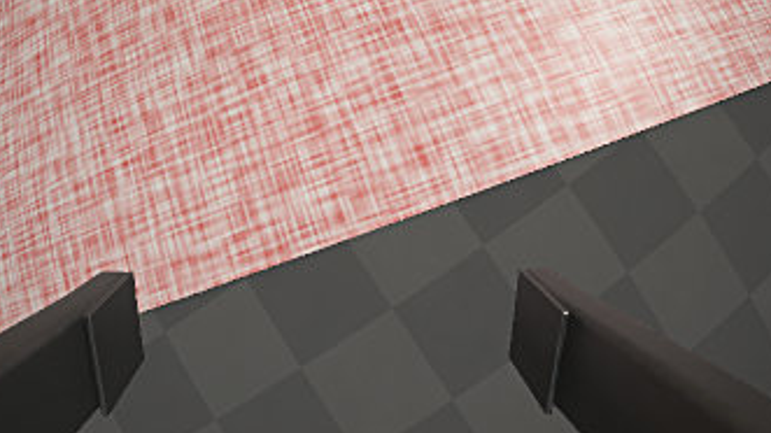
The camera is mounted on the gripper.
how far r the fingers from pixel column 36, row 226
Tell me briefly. About 20.0 cm from pixel column 36, row 226.
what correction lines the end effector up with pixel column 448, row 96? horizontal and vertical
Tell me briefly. You'd go 5.2 cm to the right and 4.7 cm up.
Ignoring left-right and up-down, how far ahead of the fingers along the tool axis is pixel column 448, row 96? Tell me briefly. 12.4 cm ahead.
